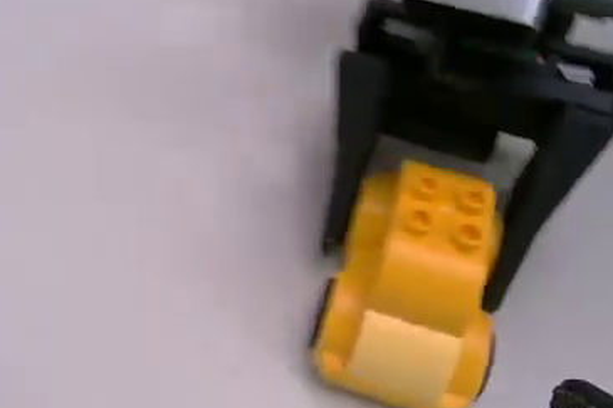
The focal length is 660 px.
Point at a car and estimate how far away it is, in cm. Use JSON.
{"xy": [427, 247], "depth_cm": 21.8}
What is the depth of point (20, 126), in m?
0.321
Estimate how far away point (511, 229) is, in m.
0.242
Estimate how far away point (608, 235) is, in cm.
30.0
